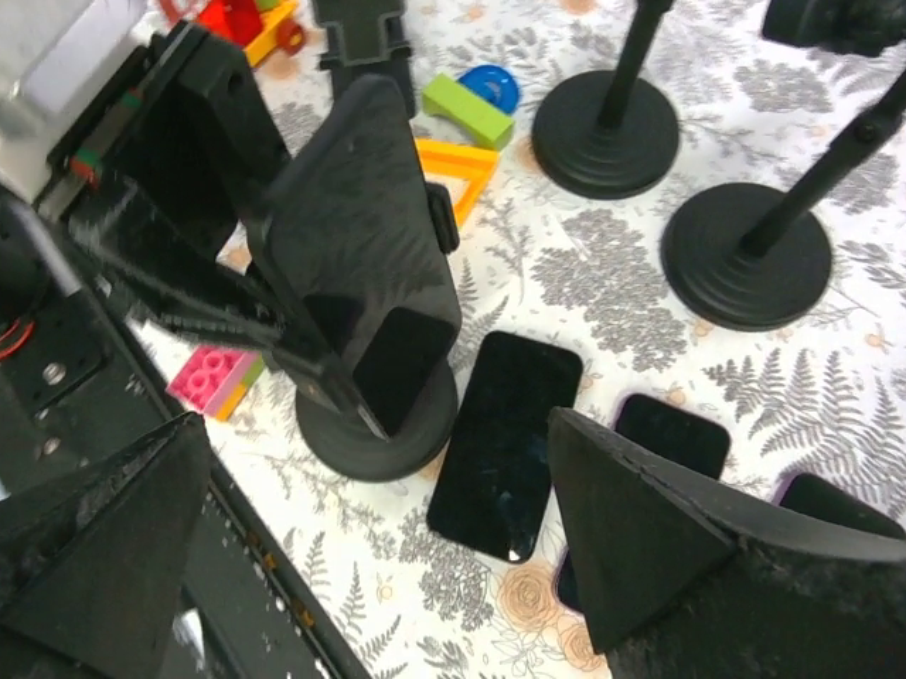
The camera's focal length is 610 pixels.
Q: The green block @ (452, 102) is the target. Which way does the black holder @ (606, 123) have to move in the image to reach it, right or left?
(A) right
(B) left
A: B
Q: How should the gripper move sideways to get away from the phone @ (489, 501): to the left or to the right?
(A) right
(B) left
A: B
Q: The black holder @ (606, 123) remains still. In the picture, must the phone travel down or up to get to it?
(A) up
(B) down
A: A
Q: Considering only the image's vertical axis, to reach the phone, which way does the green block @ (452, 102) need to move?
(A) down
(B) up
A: A
